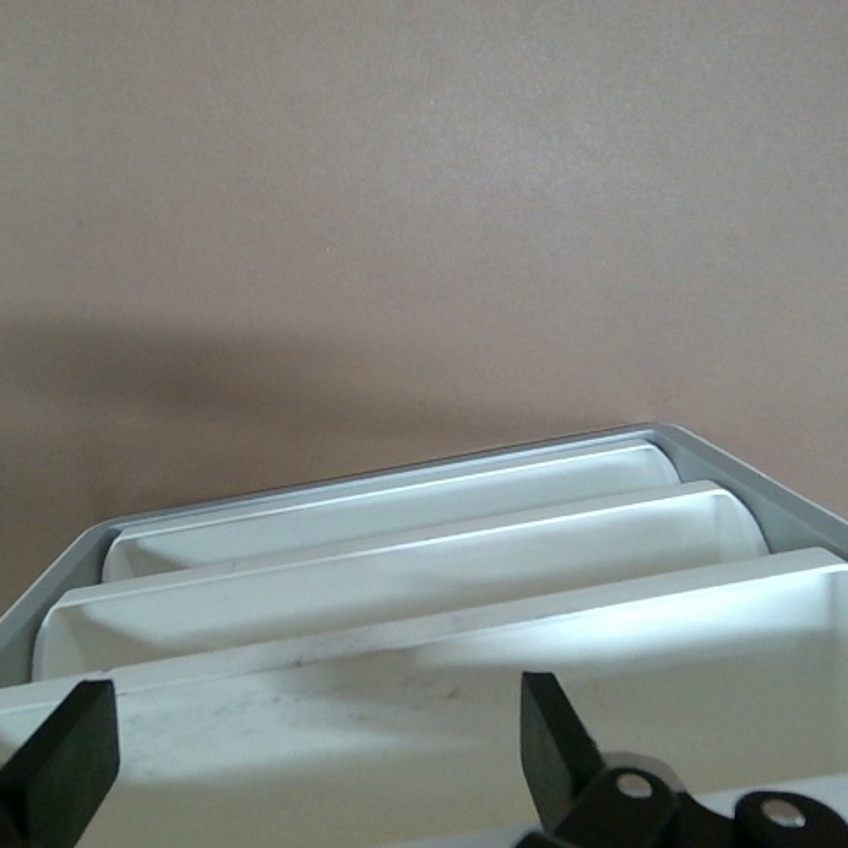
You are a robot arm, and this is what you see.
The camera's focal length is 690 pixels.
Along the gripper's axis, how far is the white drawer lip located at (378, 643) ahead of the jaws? Roughly 0.7 inches.
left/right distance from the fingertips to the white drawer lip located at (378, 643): 0.5 inches right.
